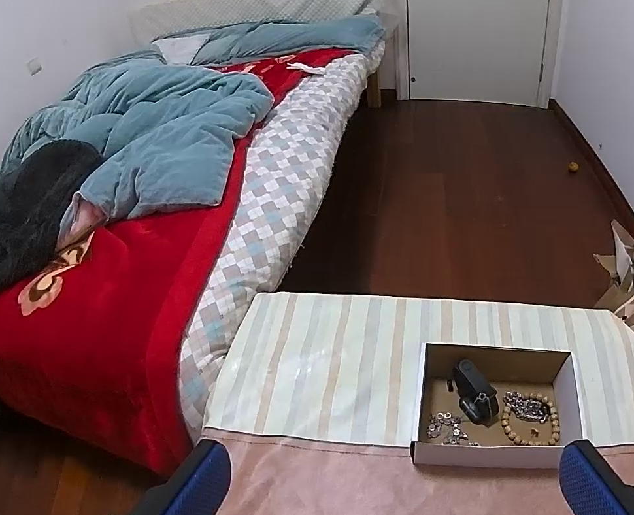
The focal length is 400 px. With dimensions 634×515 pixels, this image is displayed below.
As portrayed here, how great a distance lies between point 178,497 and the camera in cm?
8.1

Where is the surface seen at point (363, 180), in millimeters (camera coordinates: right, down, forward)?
(182, -322, 1633)

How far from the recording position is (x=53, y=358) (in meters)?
0.557

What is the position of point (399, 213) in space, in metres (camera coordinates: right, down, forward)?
(0.293, -0.164, 1.433)

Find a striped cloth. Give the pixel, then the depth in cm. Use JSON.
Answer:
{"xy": [325, 366], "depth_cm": 49.7}

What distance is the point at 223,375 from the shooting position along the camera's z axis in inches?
20.19

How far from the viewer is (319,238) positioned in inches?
54.76

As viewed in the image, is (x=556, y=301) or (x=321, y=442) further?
(x=556, y=301)

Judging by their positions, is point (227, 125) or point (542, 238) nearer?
point (227, 125)

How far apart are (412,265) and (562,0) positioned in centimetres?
183.7

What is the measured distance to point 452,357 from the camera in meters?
0.420

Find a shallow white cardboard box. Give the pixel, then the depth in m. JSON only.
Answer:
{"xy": [570, 402], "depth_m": 0.345}

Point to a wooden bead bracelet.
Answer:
(529, 428)

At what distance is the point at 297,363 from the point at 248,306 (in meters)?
0.141

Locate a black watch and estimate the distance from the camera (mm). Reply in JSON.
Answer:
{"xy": [473, 390], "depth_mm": 388}

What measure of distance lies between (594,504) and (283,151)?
0.897 m

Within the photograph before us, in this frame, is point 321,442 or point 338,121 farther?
point 338,121

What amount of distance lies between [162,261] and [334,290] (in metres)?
0.658

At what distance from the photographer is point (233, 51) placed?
5.839ft

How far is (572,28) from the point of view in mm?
1546

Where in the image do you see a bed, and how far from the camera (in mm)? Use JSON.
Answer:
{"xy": [129, 222], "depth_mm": 765}

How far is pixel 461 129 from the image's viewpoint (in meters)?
1.903
